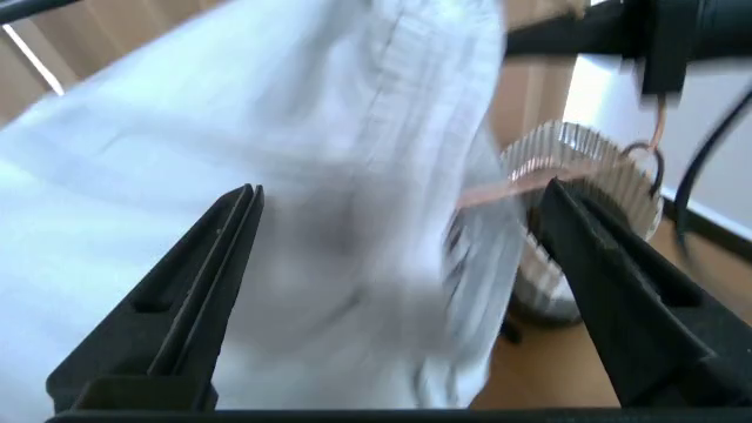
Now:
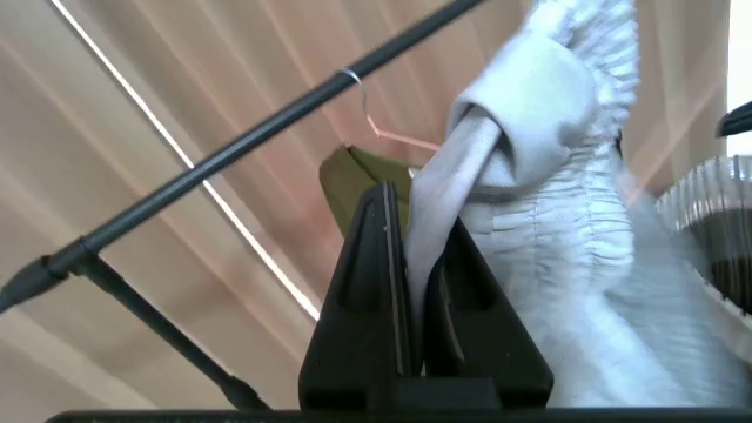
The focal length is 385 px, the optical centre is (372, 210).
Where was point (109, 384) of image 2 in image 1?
out of view
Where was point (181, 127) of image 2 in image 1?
out of view
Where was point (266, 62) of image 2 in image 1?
out of view
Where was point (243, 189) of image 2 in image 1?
[67, 52]
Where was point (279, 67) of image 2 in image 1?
out of view
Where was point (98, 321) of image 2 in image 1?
out of view
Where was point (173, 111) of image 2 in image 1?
out of view
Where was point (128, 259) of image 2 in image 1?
out of view
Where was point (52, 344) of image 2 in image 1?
out of view
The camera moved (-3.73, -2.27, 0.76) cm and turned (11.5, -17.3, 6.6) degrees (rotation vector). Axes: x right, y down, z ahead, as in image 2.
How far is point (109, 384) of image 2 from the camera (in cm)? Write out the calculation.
In image 1: out of view, so can't triangulate
Depth ≈ 67.7 cm
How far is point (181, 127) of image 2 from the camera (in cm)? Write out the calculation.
In image 1: out of view, so can't triangulate
Depth ≈ 56.5 cm
